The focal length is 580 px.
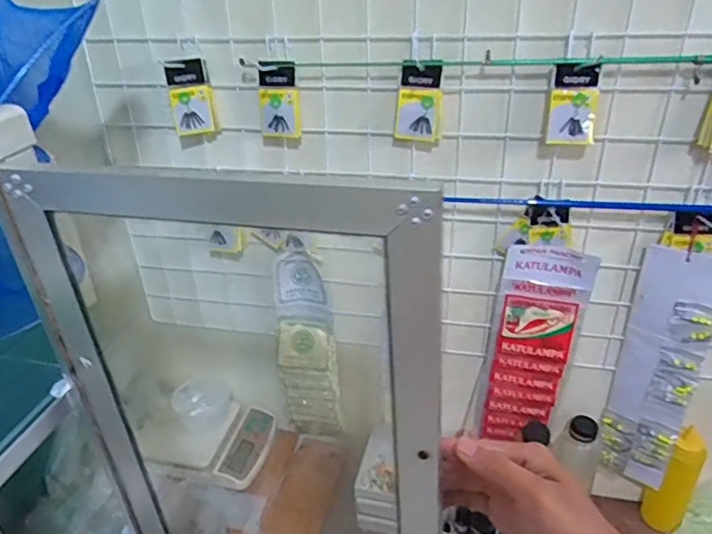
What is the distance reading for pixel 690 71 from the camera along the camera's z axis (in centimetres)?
61.6

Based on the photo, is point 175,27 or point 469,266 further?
point 469,266

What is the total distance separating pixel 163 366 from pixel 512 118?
71.1 cm

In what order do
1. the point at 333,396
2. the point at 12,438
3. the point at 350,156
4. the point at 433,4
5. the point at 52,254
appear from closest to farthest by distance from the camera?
the point at 52,254
the point at 12,438
the point at 433,4
the point at 350,156
the point at 333,396

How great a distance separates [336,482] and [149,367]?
38.4 cm

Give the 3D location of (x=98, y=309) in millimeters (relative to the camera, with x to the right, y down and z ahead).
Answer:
(-439, 73, 984)

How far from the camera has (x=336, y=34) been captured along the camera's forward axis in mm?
701

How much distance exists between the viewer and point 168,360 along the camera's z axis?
3.342 ft

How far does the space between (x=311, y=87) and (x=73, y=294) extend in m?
0.433

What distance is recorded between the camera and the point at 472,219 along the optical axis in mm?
789

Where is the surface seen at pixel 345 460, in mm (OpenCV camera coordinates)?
(-19, 340, 1020)

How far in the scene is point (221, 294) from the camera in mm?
939

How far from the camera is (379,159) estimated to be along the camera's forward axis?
2.528ft

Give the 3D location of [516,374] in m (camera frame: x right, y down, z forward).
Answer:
(0.238, 0.160, 0.871)

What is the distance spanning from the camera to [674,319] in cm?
76.1

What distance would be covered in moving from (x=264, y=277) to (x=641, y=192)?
53.2 centimetres

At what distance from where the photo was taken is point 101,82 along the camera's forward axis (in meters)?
0.796

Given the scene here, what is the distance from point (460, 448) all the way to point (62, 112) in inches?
28.67

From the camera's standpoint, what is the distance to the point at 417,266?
0.325 metres

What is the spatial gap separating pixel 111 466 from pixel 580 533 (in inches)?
15.38

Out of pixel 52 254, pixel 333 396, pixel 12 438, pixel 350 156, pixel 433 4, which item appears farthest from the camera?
pixel 333 396

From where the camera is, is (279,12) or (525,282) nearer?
(279,12)
